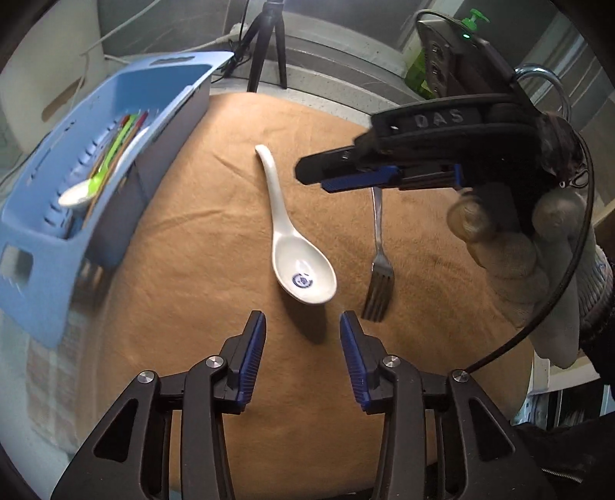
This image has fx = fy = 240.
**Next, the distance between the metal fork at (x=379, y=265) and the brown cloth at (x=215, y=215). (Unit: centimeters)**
It's about 14.4 centimeters.

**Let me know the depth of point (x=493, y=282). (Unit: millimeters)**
It's roughly 119 millimeters from the lens.

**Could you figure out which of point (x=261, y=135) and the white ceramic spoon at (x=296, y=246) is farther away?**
Point (x=261, y=135) is deeper.

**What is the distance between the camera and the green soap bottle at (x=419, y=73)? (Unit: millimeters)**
356 millimeters or so.

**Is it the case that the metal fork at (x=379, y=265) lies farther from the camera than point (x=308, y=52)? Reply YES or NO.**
NO

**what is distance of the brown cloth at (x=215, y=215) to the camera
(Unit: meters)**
0.183 meters or so.

